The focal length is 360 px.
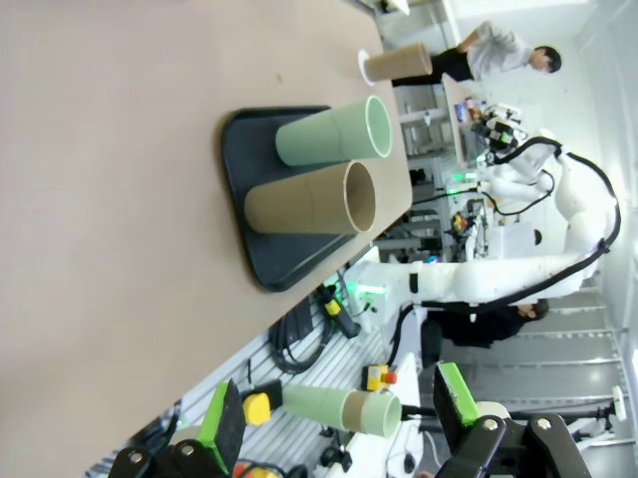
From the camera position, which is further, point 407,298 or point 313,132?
point 407,298

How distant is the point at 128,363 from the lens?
321mm

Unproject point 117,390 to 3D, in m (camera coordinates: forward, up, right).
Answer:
(0.305, -0.147, -0.204)

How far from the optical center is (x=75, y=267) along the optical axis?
0.925ft

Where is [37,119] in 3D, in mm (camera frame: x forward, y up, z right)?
(243, 113, -255)

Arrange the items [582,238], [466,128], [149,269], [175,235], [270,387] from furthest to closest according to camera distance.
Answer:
[466,128]
[582,238]
[270,387]
[175,235]
[149,269]

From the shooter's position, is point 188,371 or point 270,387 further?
point 270,387

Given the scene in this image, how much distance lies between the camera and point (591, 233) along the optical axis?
76.4cm

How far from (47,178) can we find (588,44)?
531.4 centimetres

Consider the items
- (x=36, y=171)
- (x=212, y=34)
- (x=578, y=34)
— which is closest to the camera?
(x=36, y=171)

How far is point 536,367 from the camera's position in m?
3.358

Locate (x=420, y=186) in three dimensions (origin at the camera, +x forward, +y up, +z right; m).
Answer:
(2.535, 0.419, 0.723)

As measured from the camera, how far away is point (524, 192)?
2036 mm

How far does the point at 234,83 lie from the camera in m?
0.464

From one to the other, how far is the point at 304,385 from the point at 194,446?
0.700 m

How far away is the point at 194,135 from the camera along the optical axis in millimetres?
409

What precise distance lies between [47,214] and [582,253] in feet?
3.495

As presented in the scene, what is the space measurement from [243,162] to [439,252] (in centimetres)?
227.7

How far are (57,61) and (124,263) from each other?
21.8 cm

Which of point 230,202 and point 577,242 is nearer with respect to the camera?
point 230,202

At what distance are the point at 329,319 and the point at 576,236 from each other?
2.291 ft

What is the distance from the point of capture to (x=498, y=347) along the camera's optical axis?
394.1 cm

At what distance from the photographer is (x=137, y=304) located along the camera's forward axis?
0.337 m
